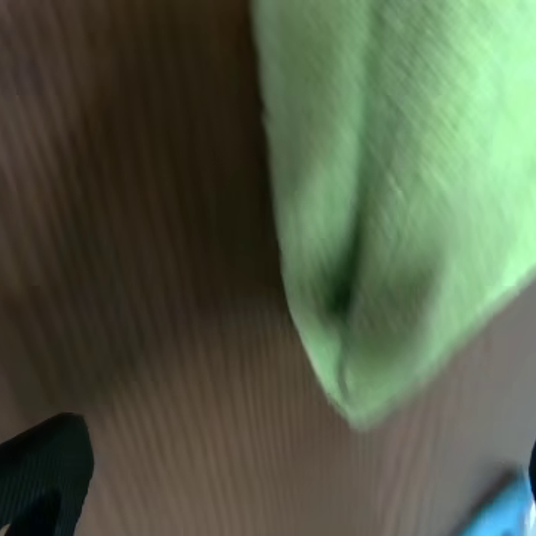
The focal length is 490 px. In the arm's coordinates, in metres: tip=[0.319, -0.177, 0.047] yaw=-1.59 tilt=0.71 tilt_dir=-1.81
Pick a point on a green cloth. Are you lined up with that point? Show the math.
Green cloth: pixel (486, 90)
Going straight down, the gripper lands at: (163, 296)
Gap right in the picture ≈ 0.102 m
Gap up in the picture ≈ 0.044 m
Picture right, in the arm's axes = (cos(yaw), sin(yaw)) = (cos(-1.59), sin(-1.59)) = (-0.019, -1.000)
Picture up, in the arm's axes = (-sin(yaw), cos(yaw)) = (1.000, -0.019)
Move = gap right · picture right + gap up · picture up = 0.102 · (-0.019, -1.000) + 0.044 · (1.000, -0.019) = (0.042, -0.103) m
New position = tip + move = (0.319, -0.177) + (0.042, -0.103) = (0.361, -0.280) m
Length of the move = √(0.042² + (-0.103)²) = 0.111 m
Lined up (within 0.02 m)? 0.111 ≥ 0.02, so no
